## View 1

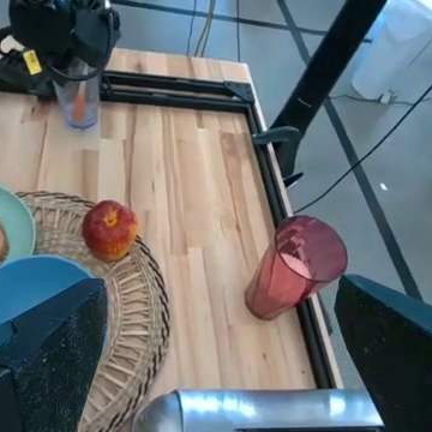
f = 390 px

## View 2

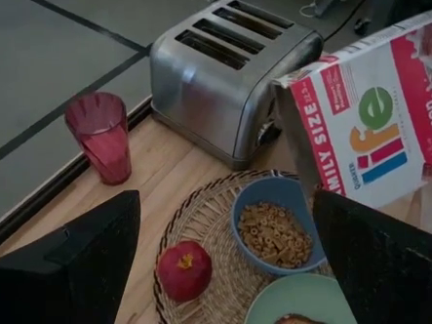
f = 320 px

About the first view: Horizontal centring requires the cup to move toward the left.
